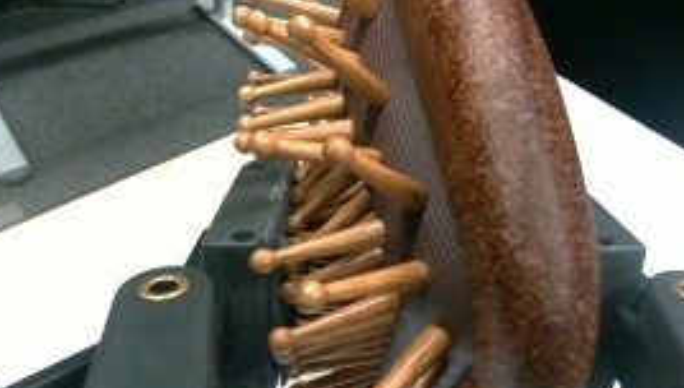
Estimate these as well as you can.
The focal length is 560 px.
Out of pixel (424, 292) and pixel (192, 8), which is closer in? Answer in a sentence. Between pixel (424, 292) and pixel (192, 8), the lens is nearest to pixel (424, 292).
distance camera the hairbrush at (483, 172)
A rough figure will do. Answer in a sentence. Relative to the camera, the hairbrush at (483, 172) sits at a depth of 66 millimeters.
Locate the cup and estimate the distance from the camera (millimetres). I can't see the cup here.
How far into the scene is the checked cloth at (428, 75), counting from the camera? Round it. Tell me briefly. The camera can't see the checked cloth from here.
